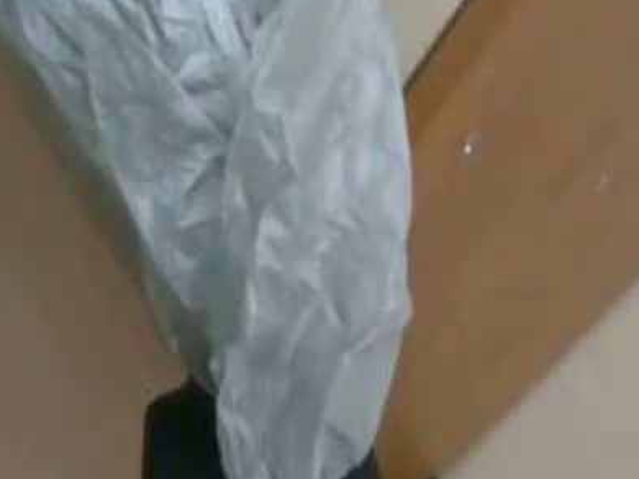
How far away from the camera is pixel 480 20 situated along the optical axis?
0.276 metres

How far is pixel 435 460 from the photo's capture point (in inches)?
23.98

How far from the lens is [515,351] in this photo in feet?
1.737

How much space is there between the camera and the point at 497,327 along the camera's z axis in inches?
18.77

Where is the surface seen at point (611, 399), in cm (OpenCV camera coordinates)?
(19.1, 8.1, 56.6)

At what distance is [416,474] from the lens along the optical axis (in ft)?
2.021

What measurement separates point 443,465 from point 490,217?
292mm

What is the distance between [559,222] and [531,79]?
0.399 ft

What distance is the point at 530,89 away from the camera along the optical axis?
32.1 centimetres

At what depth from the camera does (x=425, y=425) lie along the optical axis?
54.3 centimetres

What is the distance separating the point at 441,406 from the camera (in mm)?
530

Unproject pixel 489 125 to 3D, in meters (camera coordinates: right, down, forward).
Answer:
(0.062, -0.032, 0.321)

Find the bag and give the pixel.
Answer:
(181, 27)
